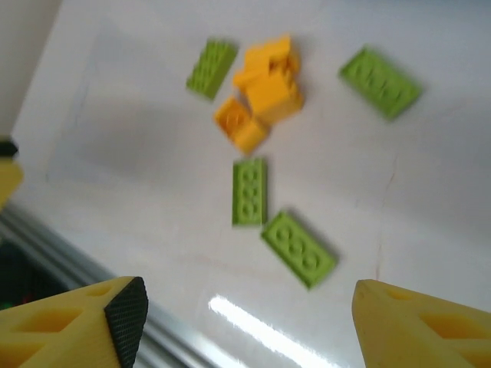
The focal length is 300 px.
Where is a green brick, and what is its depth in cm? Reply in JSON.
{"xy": [304, 254], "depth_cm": 25.0}
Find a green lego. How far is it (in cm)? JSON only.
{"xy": [217, 57], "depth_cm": 32.8}
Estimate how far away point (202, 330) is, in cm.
29.1
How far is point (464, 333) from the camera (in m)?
0.066
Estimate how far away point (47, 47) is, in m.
0.578
